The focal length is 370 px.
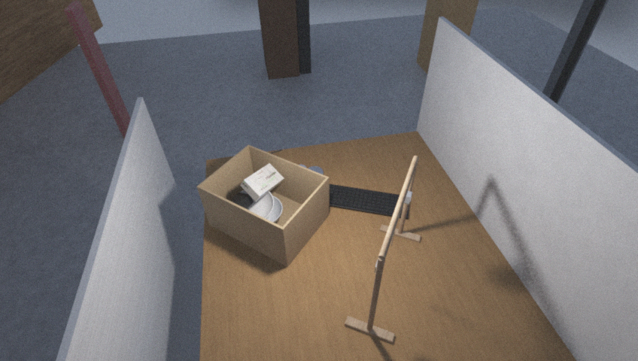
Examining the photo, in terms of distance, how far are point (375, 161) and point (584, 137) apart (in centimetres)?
94.3

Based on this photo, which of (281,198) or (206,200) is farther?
(281,198)

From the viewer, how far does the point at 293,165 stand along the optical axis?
4.800 feet

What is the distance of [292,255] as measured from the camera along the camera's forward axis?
1.365 m

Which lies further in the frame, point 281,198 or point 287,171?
point 281,198

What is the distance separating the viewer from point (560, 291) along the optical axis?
3.711 feet

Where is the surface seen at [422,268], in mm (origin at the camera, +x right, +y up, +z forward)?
(383, -324, 1357)

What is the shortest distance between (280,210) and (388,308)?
575 millimetres

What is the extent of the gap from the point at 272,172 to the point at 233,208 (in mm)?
254

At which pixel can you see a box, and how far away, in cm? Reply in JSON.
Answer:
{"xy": [262, 182], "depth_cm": 144.0}

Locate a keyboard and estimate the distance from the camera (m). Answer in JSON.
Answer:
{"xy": [363, 200], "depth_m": 1.592}

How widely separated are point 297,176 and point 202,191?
0.373 meters

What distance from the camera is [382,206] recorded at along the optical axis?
1564 millimetres

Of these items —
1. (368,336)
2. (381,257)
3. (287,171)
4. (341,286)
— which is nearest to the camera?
(381,257)

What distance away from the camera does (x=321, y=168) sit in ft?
5.836

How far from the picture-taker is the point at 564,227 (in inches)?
42.47

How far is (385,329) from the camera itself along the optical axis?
1.191 m

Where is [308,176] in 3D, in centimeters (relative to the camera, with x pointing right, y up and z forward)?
(-4.3, 1.6, 145.7)

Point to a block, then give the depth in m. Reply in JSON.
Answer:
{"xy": [243, 200], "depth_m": 1.425}

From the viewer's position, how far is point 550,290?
117.5 cm
